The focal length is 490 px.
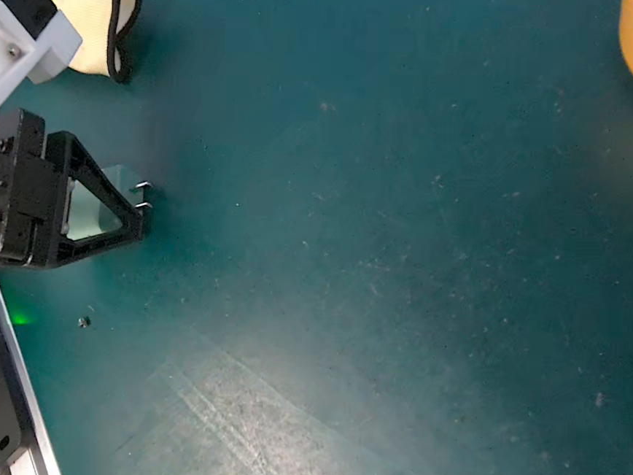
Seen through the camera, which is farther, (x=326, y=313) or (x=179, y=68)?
(x=179, y=68)

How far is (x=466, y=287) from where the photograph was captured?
0.774 ft

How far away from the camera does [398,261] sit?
0.248 m

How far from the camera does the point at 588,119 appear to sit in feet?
0.799

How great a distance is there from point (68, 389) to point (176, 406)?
8.6cm

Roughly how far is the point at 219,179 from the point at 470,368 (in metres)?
0.165

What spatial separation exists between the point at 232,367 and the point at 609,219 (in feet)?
0.569

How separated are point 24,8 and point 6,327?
0.211 meters

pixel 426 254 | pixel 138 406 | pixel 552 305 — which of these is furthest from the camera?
pixel 138 406

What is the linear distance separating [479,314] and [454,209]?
46 mm

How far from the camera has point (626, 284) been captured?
8.65 inches

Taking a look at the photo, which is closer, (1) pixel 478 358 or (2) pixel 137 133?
(1) pixel 478 358

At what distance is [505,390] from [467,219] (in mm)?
71

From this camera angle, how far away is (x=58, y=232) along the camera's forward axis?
0.206m

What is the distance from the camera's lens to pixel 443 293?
0.238 m

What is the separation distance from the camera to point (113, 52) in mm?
330

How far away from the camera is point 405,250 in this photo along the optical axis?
24.9 cm

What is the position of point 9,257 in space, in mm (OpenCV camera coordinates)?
(-132, 7, 188)

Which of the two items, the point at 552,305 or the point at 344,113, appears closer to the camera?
the point at 552,305

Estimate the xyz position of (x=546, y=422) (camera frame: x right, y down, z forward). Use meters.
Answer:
(0.086, 0.068, 0.212)

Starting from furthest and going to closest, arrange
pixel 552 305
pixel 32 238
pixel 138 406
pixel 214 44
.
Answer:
pixel 214 44 → pixel 138 406 → pixel 552 305 → pixel 32 238

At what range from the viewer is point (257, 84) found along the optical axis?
0.307 metres

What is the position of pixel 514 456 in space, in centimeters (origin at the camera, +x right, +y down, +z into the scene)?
(7.5, 8.1, 21.1)
